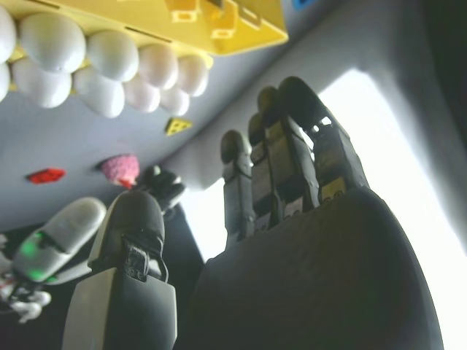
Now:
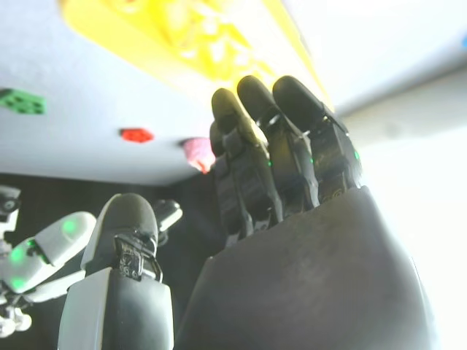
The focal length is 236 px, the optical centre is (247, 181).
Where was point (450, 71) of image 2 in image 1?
[306, 32]
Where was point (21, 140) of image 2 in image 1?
out of view
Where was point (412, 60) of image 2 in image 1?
hidden
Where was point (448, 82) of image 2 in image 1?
[310, 42]
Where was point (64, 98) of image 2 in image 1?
out of view
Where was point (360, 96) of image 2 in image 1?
[239, 77]
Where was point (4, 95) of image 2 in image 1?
out of view
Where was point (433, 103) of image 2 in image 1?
[303, 64]
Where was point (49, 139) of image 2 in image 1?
out of view
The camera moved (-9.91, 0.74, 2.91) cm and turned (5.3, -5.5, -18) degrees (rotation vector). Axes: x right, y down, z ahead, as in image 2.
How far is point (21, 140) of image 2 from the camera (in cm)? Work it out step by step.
Same point in image 1: out of view, so can't triangulate
Depth by eye ~ 37.2 cm
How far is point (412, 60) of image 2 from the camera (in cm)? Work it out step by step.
Same point in image 1: hidden, so can't triangulate
Depth by eye ~ 28.0 cm
